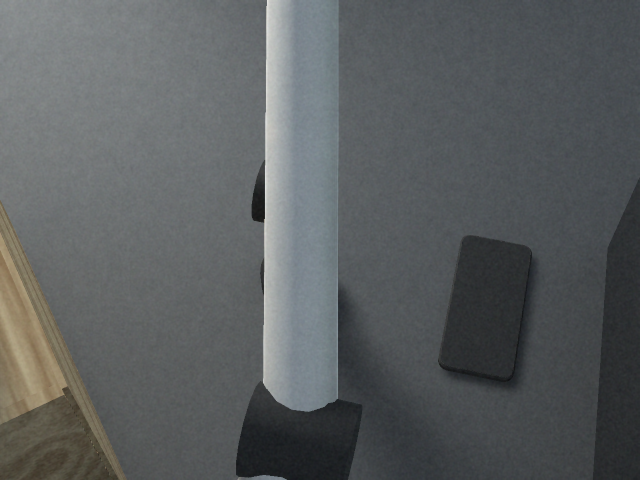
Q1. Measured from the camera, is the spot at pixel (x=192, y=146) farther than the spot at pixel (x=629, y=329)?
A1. yes

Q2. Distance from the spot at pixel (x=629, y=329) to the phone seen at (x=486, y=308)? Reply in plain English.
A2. Straight line: 16.4 cm.

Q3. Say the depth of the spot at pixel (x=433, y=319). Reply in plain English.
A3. About 102.4 cm.

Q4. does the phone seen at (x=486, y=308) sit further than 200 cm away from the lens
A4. no

